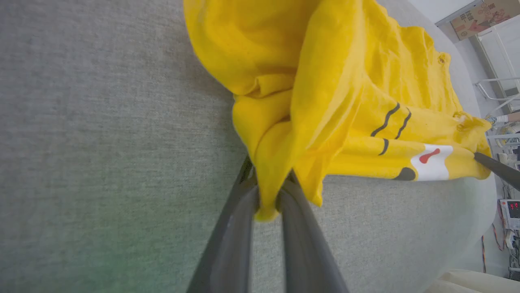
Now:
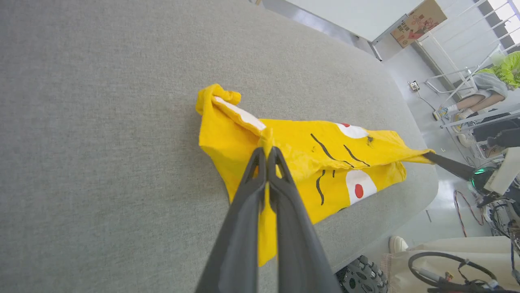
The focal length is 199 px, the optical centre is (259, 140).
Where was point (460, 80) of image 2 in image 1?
[515, 89]
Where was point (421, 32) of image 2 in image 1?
[486, 24]
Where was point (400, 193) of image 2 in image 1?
[470, 231]
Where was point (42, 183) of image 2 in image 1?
out of view
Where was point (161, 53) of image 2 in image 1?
out of view
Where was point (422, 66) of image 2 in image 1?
[476, 65]
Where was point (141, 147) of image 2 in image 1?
[79, 134]
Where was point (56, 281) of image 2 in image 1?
out of view
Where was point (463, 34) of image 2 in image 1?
out of view
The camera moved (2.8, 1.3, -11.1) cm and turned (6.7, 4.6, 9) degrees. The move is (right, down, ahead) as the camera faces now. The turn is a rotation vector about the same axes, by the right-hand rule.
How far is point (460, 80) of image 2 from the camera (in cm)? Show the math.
Same point in image 1: (515, 89)
Lens distortion: too large to triangulate
Estimated depth ≈ 291.5 cm
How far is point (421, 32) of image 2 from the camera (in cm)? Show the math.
Same point in image 1: (486, 24)
Lens distortion: too large to triangulate
Estimated depth ≈ 226.5 cm
